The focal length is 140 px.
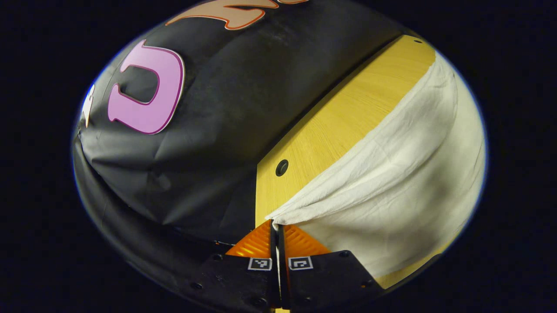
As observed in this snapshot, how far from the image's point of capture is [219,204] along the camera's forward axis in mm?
557

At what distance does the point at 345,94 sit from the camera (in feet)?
0.985

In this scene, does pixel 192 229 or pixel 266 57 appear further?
pixel 192 229

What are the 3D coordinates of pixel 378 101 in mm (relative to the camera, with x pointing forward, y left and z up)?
(204, -204, 132)

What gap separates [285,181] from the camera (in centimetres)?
35.8

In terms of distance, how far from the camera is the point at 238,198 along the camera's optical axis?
0.580m

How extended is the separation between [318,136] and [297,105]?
0.479ft

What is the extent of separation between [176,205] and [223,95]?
518 millimetres

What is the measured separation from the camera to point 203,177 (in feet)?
1.542

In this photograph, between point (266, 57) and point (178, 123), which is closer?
point (266, 57)

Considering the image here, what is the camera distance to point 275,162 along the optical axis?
1.491 ft

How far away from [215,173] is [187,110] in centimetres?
28.5

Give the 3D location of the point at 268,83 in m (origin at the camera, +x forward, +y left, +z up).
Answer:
(0.306, 0.023, 0.218)

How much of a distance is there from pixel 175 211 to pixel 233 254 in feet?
1.878

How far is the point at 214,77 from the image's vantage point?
243mm

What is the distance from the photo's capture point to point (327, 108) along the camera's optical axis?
1.130 feet

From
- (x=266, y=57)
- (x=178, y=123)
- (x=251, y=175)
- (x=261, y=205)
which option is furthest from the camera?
(x=251, y=175)
